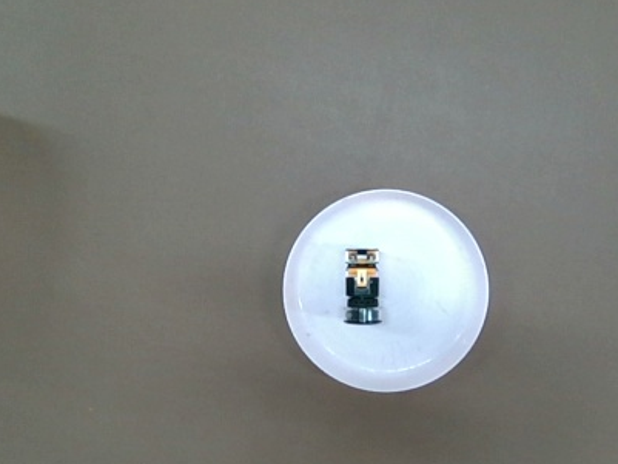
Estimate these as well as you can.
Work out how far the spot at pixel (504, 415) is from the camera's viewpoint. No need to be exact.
I'd say 21 in.
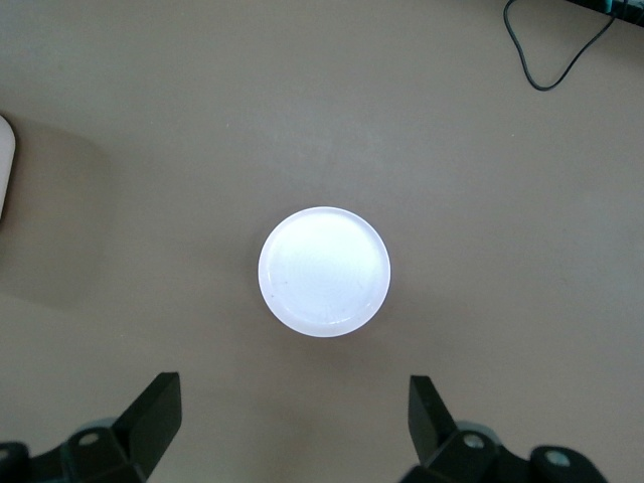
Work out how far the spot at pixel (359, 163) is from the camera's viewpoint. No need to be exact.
I'd say 22 in.
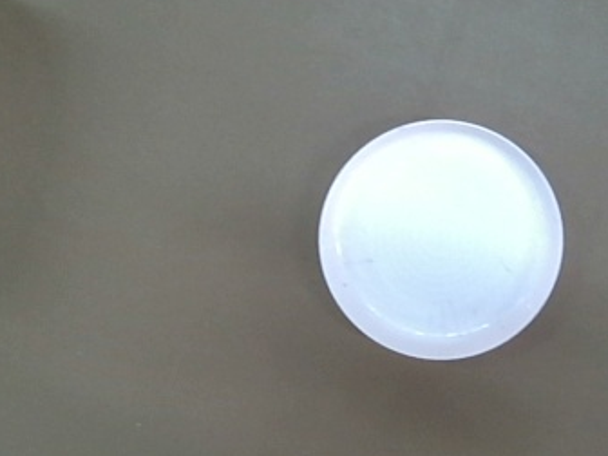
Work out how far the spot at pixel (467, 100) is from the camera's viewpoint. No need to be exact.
I'd say 21 in.
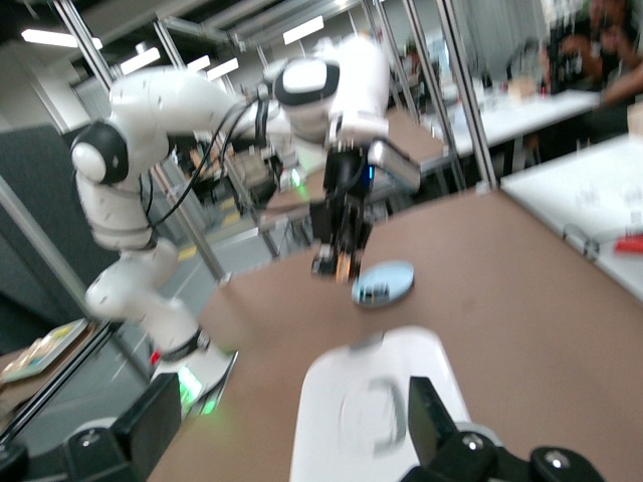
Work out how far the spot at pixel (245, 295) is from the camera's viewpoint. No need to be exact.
I'd say 58 in.
